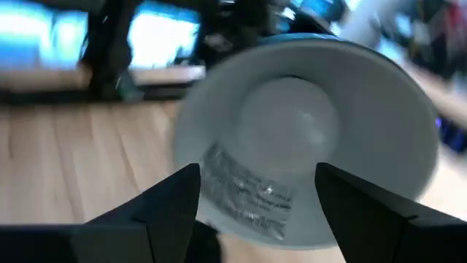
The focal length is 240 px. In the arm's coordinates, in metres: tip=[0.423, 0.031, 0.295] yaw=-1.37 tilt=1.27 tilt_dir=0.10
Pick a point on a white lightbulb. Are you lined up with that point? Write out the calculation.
White lightbulb: at (292, 120)
Going straight down, the gripper lands: below the picture
Error right in the picture ≈ 0.034 m
Error up in the picture ≈ 0.069 m
Picture right, in the arm's axes = (cos(yaw), sin(yaw)) = (cos(-1.37), sin(-1.37)) = (0.199, -0.980)
Picture up, in the arm's axes = (-sin(yaw), cos(yaw)) = (0.980, 0.199)
Move = error right × picture right + error up × picture up = 0.034 × (0.199, -0.980) + 0.069 × (0.980, 0.199) = (0.074, -0.020) m
New position = tip + move = (0.423, 0.031) + (0.074, -0.020) = (0.497, 0.011) m
Distance to move = √(0.074² + (-0.020)²) = 0.077 m
Lined up (within 0.02 m)? 0.077 ≥ 0.02, so no
